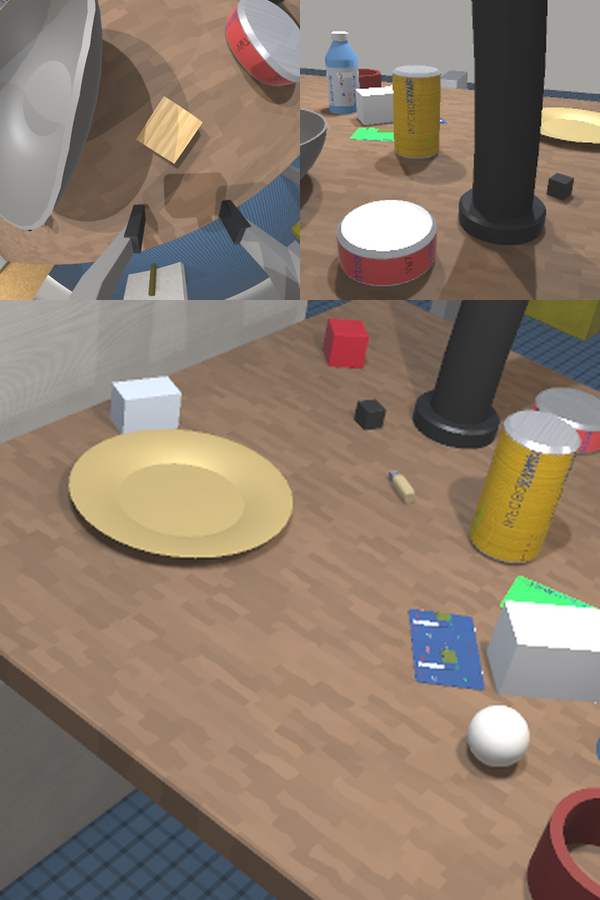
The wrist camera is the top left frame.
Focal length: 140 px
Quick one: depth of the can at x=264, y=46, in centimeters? 5.3 cm.
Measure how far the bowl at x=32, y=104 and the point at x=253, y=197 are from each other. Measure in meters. 1.519 m.
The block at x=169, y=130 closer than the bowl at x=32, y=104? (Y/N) Y.
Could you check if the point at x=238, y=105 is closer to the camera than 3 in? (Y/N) N.
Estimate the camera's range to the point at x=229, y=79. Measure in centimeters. 9.2 cm.
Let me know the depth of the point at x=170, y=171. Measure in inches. 4.5 in.
